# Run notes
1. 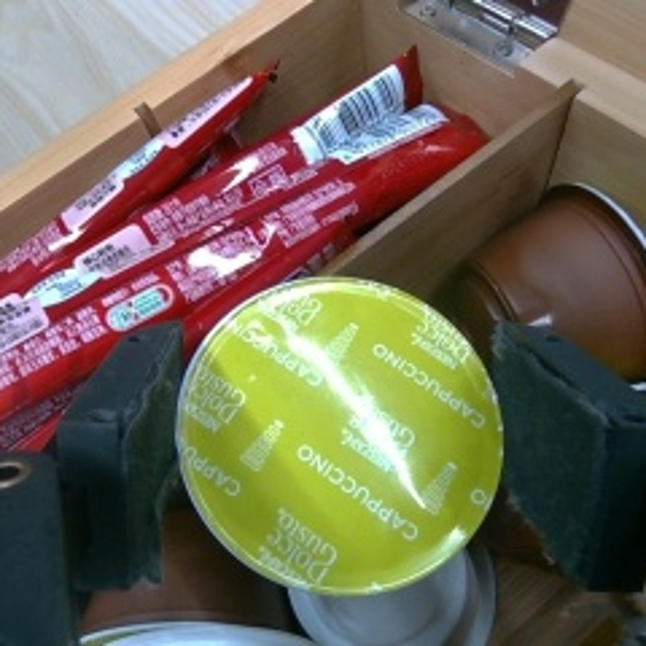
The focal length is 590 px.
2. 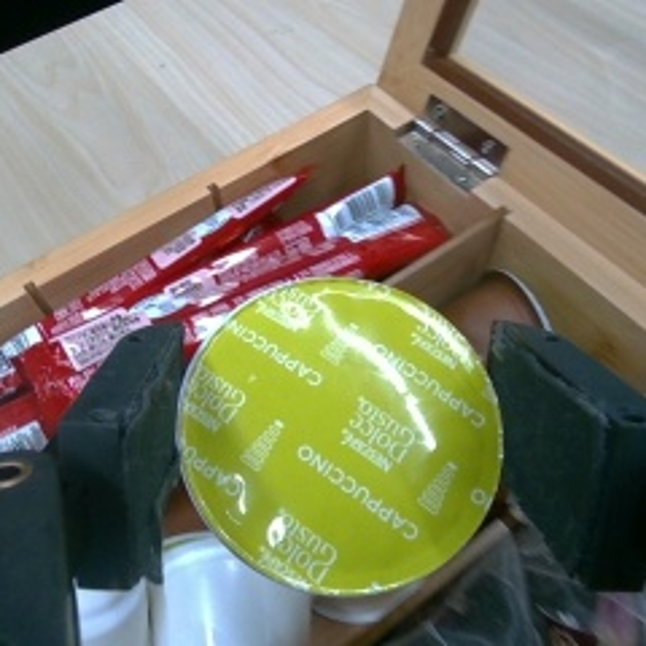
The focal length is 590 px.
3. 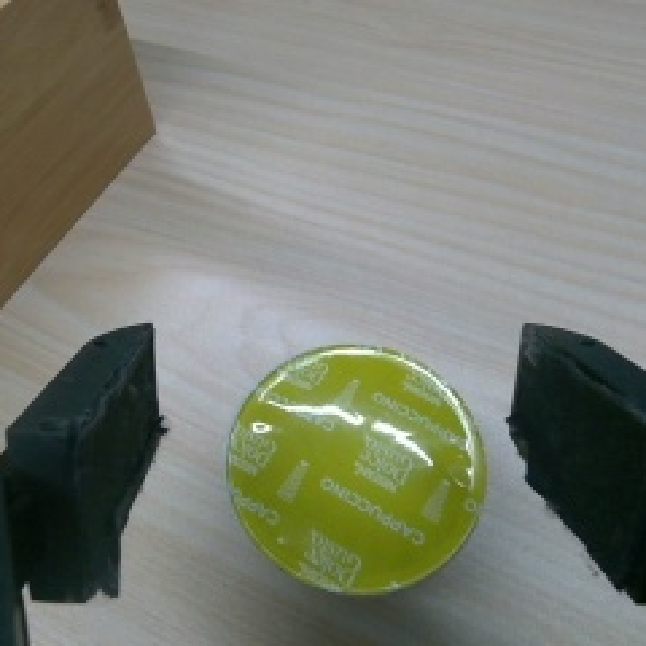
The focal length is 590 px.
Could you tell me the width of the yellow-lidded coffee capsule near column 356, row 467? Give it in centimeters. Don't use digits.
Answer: five centimetres
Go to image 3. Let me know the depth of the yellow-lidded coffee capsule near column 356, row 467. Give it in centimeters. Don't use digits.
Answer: twelve centimetres
